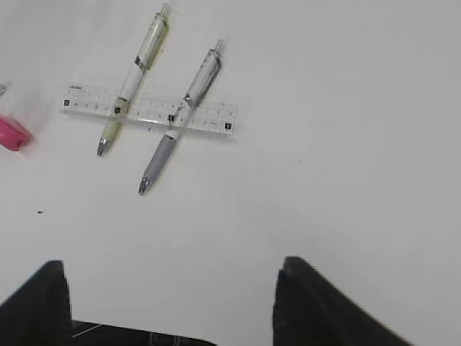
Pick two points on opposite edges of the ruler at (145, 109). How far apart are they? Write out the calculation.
Real span ≈ 15.7 cm
Endpoints: (64, 99), (234, 121)
Apparent span = √((234 − 64)² + (121 − 99)²) = 171 px
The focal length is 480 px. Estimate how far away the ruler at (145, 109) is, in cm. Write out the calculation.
Depth = focal length × real span / apparent span = 480 × 15.7 / 171 = 44.1 cm
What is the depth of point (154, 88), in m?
0.433
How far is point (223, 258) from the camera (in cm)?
39.1
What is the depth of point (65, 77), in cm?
45.8
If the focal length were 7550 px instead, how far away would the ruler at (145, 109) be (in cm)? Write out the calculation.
Depth = focal length × real span / apparent span = 7550 × 15.7 / 171 = 693.2 cm
